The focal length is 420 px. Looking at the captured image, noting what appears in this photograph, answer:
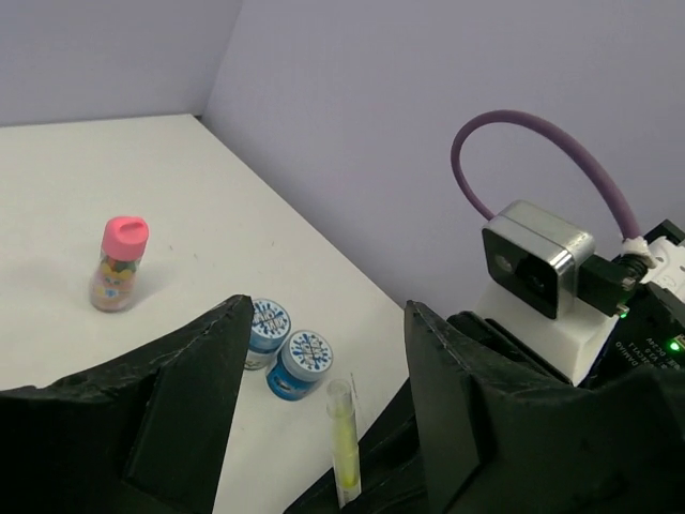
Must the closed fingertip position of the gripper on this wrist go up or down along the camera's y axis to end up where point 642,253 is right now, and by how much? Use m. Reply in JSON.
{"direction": "up", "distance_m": 0.020}

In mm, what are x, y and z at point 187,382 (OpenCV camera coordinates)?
(-33, 26, 90)

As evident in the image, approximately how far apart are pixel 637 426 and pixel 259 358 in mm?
513

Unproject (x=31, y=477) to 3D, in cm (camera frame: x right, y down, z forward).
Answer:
(-3.8, 2.6, 5.0)

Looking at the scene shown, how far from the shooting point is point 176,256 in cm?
60.5

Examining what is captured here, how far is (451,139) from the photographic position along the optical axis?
0.69 m

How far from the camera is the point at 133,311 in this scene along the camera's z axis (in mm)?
513

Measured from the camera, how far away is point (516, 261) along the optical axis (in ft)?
0.59

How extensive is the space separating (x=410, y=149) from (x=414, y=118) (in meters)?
0.05

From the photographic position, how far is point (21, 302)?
452mm

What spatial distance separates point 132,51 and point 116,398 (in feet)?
2.58

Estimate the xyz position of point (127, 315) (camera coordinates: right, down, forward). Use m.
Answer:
(-0.259, 0.066, 0.505)

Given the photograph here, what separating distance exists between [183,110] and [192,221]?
335mm

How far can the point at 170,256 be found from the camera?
1.969ft

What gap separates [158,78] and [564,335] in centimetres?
81.9

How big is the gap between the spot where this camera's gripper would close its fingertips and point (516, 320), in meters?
0.10

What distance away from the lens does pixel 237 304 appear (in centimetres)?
13.4

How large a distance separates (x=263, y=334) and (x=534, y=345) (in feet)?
1.19

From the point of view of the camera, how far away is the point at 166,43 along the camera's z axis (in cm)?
72.7

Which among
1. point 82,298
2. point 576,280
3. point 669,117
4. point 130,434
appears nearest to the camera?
point 130,434

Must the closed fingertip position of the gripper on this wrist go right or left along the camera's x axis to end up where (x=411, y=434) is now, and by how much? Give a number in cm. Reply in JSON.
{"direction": "right", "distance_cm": 3.7}

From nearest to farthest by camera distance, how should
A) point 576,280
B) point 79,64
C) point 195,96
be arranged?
point 576,280 < point 79,64 < point 195,96

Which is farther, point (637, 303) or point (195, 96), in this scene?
point (195, 96)

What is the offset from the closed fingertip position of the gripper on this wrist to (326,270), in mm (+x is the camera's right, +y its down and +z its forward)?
(-22, 0, 613)

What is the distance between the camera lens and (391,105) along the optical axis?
28.45 inches

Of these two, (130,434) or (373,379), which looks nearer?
(130,434)

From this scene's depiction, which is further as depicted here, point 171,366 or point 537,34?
point 537,34
